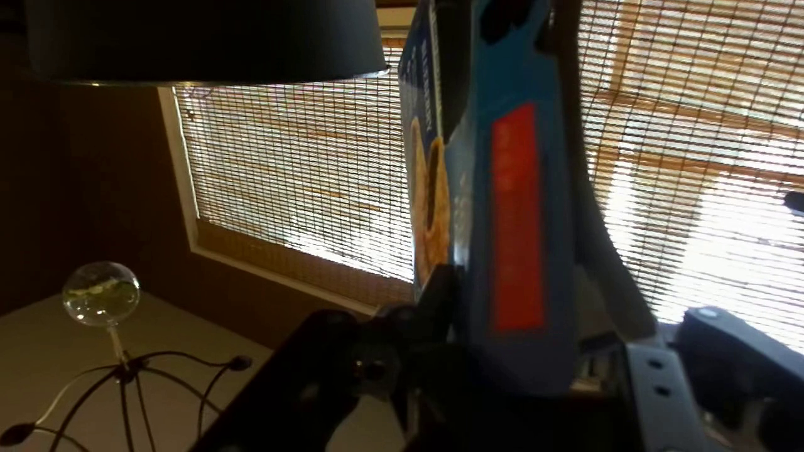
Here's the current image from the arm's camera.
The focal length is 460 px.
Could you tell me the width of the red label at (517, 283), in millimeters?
Roughly 11 mm.
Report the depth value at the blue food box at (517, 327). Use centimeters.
Depth: 10.2 cm.
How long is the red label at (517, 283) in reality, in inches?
Approximately 2.0 in.
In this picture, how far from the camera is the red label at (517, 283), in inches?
I'd estimate 4.1 in.
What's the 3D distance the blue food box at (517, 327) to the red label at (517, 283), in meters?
approx 0.010 m
